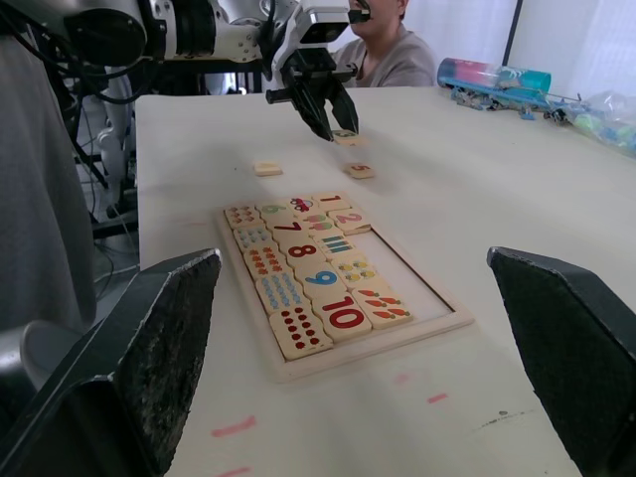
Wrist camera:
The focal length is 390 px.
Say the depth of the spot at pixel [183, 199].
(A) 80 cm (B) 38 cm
B
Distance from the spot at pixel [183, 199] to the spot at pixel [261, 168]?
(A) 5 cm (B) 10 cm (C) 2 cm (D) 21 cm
B
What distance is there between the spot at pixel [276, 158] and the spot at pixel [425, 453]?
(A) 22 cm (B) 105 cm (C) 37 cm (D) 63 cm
C
